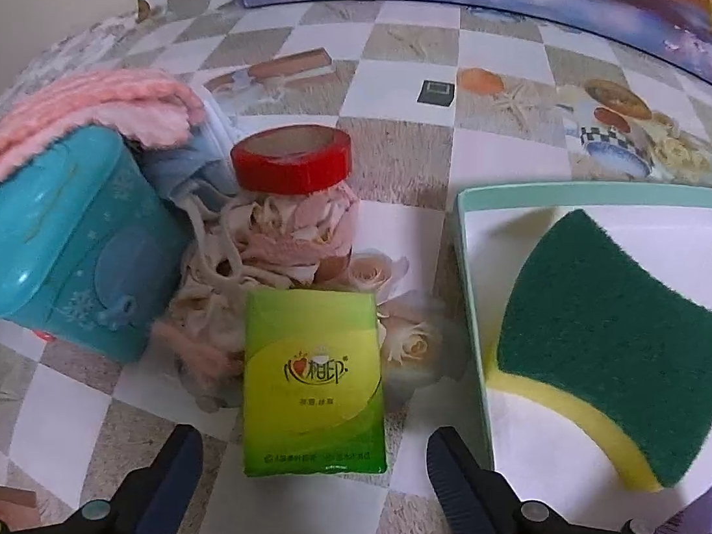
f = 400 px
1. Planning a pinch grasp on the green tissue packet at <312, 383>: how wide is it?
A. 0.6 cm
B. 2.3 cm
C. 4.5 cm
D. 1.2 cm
C.
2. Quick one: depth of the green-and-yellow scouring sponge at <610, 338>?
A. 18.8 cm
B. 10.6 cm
B.
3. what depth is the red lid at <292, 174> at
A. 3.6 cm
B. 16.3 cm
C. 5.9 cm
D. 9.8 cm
B.
